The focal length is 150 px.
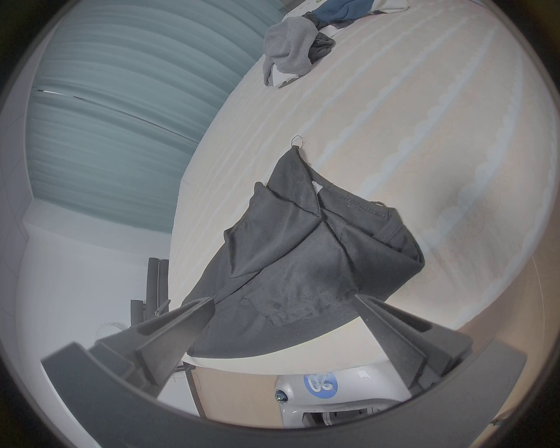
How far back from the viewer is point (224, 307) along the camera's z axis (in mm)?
251

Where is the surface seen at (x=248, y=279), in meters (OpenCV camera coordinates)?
(-0.047, 0.083, 0.217)

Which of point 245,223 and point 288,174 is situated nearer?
point 288,174

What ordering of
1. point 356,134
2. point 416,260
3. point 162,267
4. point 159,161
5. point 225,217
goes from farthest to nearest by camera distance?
point 162,267
point 159,161
point 225,217
point 356,134
point 416,260

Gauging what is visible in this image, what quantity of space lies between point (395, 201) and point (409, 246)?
0.044m

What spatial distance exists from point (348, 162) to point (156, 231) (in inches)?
110.02

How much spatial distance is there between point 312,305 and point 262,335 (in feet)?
0.309

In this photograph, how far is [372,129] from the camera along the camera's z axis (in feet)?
0.465

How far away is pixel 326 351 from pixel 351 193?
17.1 cm

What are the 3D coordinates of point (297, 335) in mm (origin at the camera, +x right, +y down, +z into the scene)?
(20, 123, 144)

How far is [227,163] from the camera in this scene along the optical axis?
422mm

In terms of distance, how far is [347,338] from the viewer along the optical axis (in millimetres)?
117

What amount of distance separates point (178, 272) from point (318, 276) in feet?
2.261

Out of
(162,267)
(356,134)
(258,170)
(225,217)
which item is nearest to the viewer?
(356,134)

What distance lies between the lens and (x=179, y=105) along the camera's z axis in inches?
38.65

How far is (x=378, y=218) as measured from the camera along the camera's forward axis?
0.122m

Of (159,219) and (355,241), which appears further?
(159,219)

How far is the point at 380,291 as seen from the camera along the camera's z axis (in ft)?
0.341

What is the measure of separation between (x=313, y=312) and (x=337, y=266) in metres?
0.053

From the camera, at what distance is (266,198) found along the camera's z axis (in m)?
0.215

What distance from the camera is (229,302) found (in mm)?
244

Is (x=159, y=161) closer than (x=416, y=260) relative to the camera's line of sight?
No

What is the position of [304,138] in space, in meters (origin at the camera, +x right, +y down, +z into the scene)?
(0.039, -0.135, 0.217)
